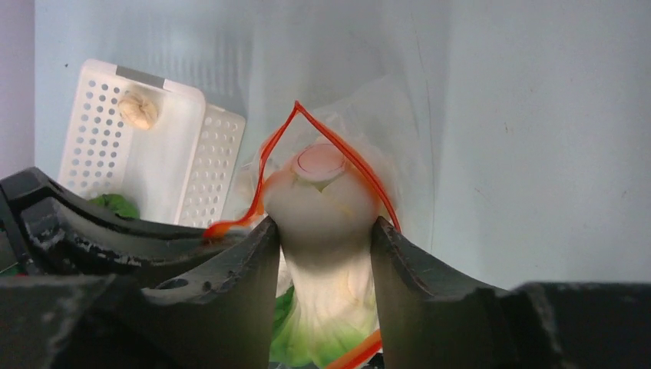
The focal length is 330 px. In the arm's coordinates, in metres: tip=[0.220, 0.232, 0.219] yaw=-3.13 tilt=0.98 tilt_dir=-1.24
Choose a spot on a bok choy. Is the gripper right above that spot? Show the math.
Bok choy: pixel (318, 196)
Where the gripper would land: (327, 223)
Error right in the image ≈ 0.004 m
Error up in the image ≈ 0.013 m
Image right, in the arm's axes = (cos(yaw), sin(yaw)) = (cos(-3.13), sin(-3.13)) = (-1.000, -0.012)
Image up, in the arm's axes = (-sin(yaw), cos(yaw)) = (0.012, -1.000)
Move = error right × image right + error up × image up = 0.004 × (-1.000, -0.012) + 0.013 × (0.012, -1.000) = (-0.004, -0.013) m
New position = tip + move = (0.220, 0.232) + (-0.004, -0.013) = (0.216, 0.219) m
Length of the move = √((-0.004)² + (-0.013)²) = 0.014 m
Lined up (within 0.02 m)? 0.014 < 0.02, so yes
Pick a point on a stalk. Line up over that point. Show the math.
Stalk: pixel (326, 219)
Where the gripper would land: (327, 223)
Error right in the image ≈ 0.008 m
Error up in the image ≈ 0.004 m
Image right, in the arm's axes = (cos(yaw), sin(yaw)) = (cos(-3.13), sin(-3.13)) = (-1.000, -0.012)
Image up, in the arm's axes = (-sin(yaw), cos(yaw)) = (0.012, -1.000)
Move = error right × image right + error up × image up = 0.008 × (-1.000, -0.012) + 0.004 × (0.012, -1.000) = (-0.008, -0.004) m
New position = tip + move = (0.220, 0.232) + (-0.008, -0.004) = (0.212, 0.228) m
Length of the move = √((-0.008)² + (-0.004)²) = 0.009 m
Lined up before the move (within 0.02 m)? 0.009 < 0.02, so yes
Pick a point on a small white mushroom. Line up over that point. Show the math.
Small white mushroom: pixel (139, 110)
Where the gripper would land: (327, 223)
Error right in the image ≈ -0.345 m
Error up in the image ≈ 0.124 m
Image right, in the arm's axes = (cos(yaw), sin(yaw)) = (cos(-3.13), sin(-3.13)) = (-1.000, -0.012)
Image up, in the arm's axes = (-sin(yaw), cos(yaw)) = (0.012, -1.000)
Move = error right × image right + error up × image up = -0.345 × (-1.000, -0.012) + 0.124 × (0.012, -1.000) = (0.346, -0.120) m
New position = tip + move = (0.220, 0.232) + (0.346, -0.120) = (0.566, 0.112) m
Length of the move = √(0.346² + (-0.120)²) = 0.366 m
Lined up before the move (within 0.02 m)? 0.366 ≥ 0.02, so no
